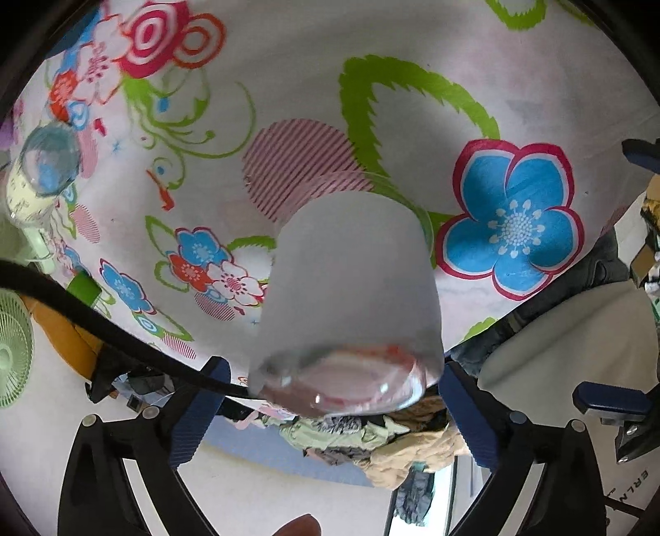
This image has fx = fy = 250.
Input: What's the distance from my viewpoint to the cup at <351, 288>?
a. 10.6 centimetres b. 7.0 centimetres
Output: b.
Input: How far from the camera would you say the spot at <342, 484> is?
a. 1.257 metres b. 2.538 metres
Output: a.
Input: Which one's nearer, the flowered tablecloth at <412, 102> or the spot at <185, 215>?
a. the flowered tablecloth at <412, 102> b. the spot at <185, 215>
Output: a.
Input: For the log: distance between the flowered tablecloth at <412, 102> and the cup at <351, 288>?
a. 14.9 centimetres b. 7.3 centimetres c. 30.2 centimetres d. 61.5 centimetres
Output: b.
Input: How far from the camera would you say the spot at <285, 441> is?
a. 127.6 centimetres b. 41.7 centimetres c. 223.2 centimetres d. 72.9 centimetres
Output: a.
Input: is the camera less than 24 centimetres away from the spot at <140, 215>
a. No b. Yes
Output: b.
